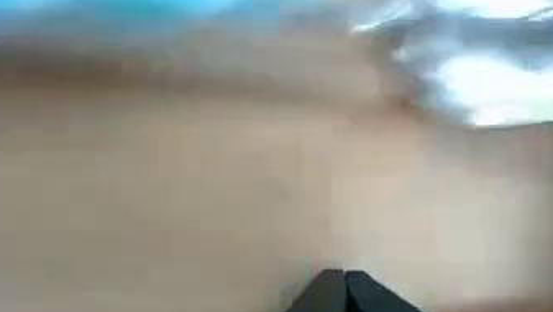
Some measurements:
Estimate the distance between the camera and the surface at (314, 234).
0.100 m.
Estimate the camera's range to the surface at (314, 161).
0.099 m.
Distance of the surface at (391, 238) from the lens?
0.106 m.
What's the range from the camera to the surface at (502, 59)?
0.109 m.
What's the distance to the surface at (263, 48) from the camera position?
0.094 m.
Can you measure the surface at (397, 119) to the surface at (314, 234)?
0.027 m.
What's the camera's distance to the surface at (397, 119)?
0.104 m.
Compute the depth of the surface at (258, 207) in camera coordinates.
0.096 m.
